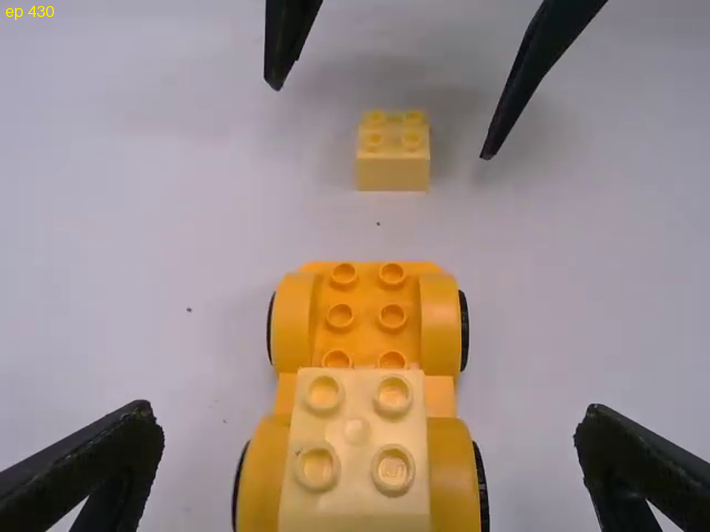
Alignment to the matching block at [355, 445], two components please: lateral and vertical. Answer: 0.2 cm to the left; 0.5 cm down
